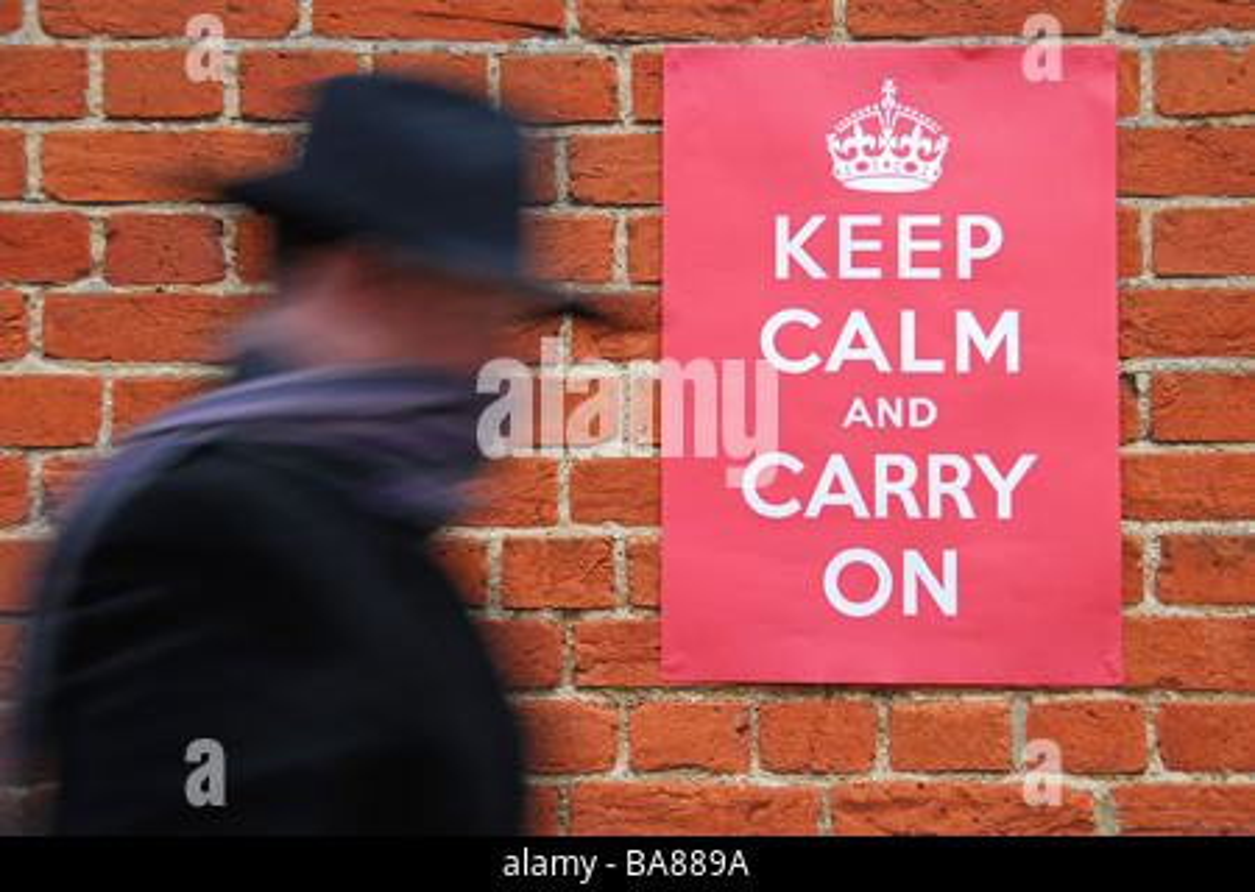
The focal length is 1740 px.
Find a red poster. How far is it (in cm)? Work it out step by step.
Location: (891, 366)
Edges: (885, 48), (896, 678)
Size in the image = √((896 - 885)² + (678 - 48)²) = 630 px
Physical size ≈ 61.1 cm
Distance = focal length · physical size / size in the image = 1740 · 61.1 / 630 = 168.8 cm
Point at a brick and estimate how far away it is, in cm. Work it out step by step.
Location: (955, 809)
Edges: (832, 806), (1091, 815)
Size in the image = √((1091 - 832)² + (815 - 806)²) = 259 px
Physical size ≈ 25.1 cm
Distance = focal length · physical size / size in the image = 1740 · 25.1 / 259 = 168.6 cm
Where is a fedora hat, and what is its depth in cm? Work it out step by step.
Location: (411, 179)
Edges: (308, 137), (595, 316)
Size in the image = √((595 - 308)² + (316 - 137)²) = 338 px
Physical size ≈ 25.7 cm
Distance = focal length · physical size / size in the image = 1740 · 25.7 / 338 = 132.3 cm
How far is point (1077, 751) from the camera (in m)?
1.685
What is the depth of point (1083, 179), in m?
1.690
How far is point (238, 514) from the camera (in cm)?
113.5
